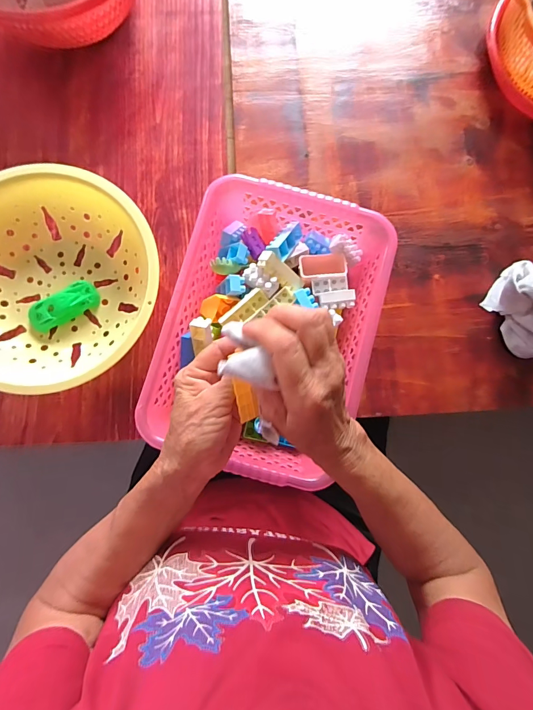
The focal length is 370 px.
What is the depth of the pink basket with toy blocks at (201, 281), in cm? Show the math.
Opposite edges: (318, 192), (227, 471)
Physical size: about 33.6 cm
Size in the image = sqrt((318 - 227)^2 + (471 - 192)^2) = 293 px
Depth = focal length * physical size / size in the image = 370 * 33.6 / 293 = 42.4 cm
